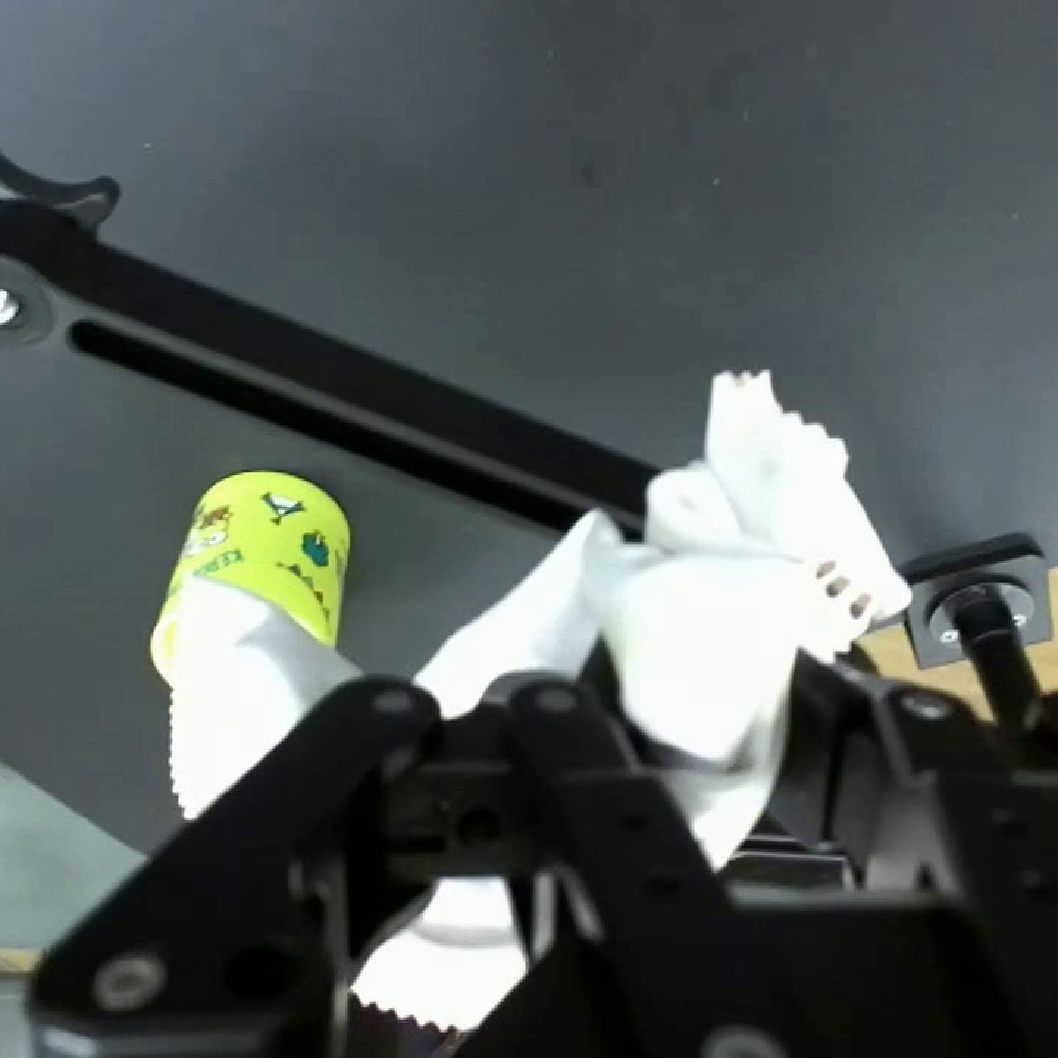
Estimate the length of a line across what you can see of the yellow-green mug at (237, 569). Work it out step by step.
True size ≈ 8.3 cm
Edges: (178, 561), (342, 585)
Apparent size = √((342 − 178)² + (585 − 561)²) = 166 px
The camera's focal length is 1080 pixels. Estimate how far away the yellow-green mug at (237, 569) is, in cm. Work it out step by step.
Distance from the camera = focal length × true size / apparent size = 1080 × 8.3 / 166 = 54.0 cm
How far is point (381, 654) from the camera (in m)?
0.676
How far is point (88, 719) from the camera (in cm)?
72.9
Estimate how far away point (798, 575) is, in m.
0.157
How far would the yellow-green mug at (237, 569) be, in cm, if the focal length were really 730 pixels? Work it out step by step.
Distance from the camera = focal length × true size / apparent size = 730 × 8.3 / 166 = 36.5 cm
